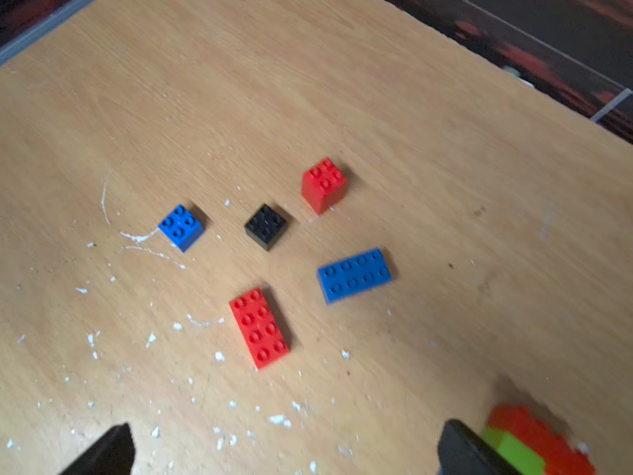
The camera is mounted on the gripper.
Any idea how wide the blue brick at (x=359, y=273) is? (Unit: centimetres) Approximately 3.1 centimetres.
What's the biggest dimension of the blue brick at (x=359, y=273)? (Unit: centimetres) Approximately 6.4 centimetres.
